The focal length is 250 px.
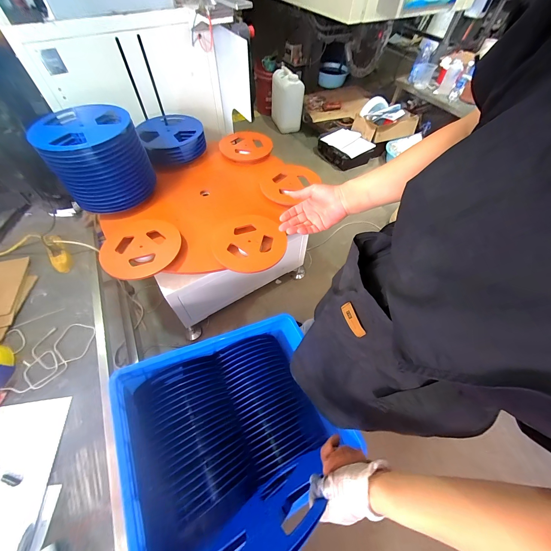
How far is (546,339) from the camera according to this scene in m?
0.15

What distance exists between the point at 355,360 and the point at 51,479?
2.538ft

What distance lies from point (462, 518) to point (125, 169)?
1236 mm

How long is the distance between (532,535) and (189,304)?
40.53 inches

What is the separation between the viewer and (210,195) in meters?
1.14

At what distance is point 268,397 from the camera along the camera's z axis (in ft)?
2.63

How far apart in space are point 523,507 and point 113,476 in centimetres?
77.1

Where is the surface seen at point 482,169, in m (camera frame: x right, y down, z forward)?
(0.167, -0.085, 0.202)

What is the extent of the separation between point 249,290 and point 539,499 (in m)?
1.10

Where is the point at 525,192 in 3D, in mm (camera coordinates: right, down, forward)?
(169, -56, 169)

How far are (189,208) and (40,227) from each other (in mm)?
1372

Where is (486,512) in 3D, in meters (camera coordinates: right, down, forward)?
(0.231, 0.259, 0.274)

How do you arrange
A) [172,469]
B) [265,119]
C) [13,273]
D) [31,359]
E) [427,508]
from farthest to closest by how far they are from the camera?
1. [265,119]
2. [13,273]
3. [31,359]
4. [172,469]
5. [427,508]

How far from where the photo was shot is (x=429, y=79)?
2.01 metres

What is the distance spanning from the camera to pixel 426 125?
211.7cm

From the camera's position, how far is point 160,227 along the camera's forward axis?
3.125ft

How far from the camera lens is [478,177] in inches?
8.01

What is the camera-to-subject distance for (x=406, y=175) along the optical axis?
404 mm

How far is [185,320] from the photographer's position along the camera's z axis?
1.12 metres

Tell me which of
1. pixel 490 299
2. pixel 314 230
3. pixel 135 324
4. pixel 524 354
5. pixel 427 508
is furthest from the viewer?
pixel 135 324

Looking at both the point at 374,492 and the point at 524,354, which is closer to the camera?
the point at 524,354

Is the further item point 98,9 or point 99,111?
point 98,9

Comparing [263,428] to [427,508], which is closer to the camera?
[427,508]
